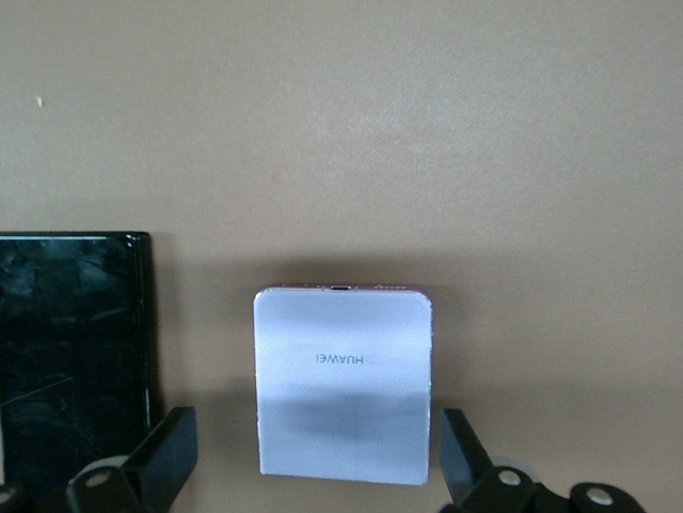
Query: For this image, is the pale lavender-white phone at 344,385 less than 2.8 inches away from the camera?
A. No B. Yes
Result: A
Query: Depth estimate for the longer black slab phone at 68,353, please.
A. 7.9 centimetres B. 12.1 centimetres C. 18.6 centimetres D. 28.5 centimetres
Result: C
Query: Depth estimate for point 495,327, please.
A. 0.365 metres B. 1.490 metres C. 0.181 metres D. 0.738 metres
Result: C
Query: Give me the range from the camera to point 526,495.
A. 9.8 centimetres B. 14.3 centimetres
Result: A
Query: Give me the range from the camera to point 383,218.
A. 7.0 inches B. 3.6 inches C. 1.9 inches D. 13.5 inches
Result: A
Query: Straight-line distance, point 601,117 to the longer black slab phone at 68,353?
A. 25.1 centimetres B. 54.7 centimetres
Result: A
